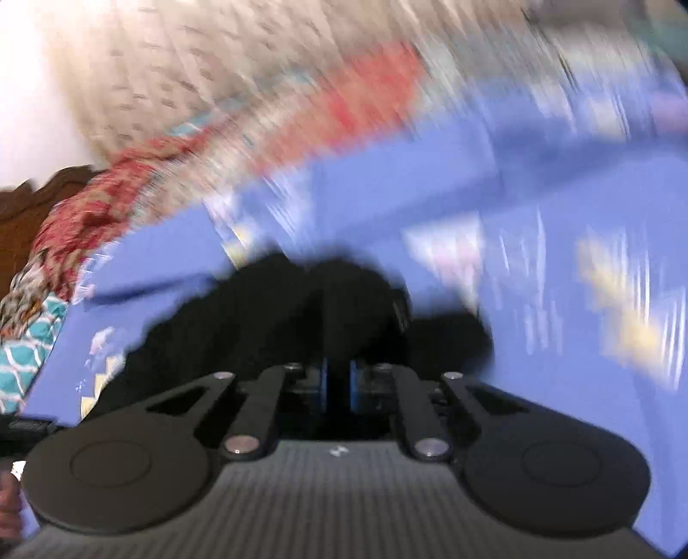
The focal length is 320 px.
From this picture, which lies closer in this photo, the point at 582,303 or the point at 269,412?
the point at 269,412

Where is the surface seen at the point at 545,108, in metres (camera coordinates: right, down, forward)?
(0.254, -0.204, 0.288)

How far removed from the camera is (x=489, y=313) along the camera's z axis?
0.193 meters

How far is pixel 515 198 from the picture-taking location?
0.257 m

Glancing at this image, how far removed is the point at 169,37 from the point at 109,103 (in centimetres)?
41.8

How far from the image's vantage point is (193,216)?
455 millimetres

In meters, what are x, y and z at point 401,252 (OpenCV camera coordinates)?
(0.057, -0.021, 0.273)

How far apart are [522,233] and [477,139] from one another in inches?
4.83

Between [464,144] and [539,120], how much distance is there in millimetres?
112

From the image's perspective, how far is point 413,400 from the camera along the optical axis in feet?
0.241

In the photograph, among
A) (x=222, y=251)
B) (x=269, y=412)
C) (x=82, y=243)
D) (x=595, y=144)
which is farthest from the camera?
(x=82, y=243)

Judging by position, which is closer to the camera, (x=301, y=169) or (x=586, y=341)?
(x=586, y=341)

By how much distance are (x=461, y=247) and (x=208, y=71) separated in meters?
1.149

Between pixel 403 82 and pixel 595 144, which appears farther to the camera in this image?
pixel 403 82

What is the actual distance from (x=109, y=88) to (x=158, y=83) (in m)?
0.267

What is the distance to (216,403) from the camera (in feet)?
0.231

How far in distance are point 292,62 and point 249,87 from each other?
10.08 inches

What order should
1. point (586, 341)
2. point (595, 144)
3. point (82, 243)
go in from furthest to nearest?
1. point (82, 243)
2. point (595, 144)
3. point (586, 341)

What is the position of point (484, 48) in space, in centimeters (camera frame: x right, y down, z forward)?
(25.7, -39.4, 40.6)

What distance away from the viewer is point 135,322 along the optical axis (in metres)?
0.399

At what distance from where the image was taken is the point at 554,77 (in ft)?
0.995

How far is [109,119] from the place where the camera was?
1.023 m

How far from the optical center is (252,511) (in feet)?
0.126
